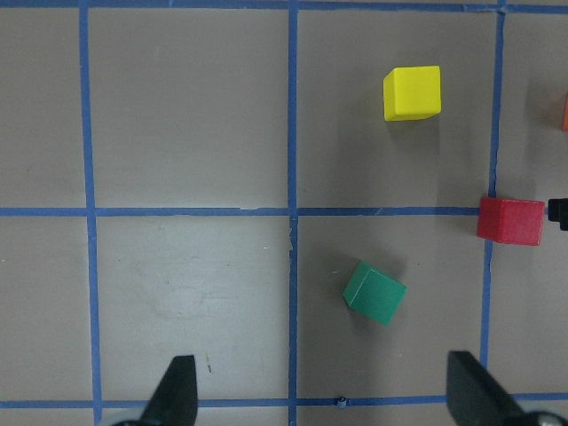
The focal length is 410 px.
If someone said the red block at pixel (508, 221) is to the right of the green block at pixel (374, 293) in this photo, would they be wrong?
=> No
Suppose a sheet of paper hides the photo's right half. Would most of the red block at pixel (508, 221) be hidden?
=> Yes
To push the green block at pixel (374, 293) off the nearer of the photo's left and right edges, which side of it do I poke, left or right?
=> Left
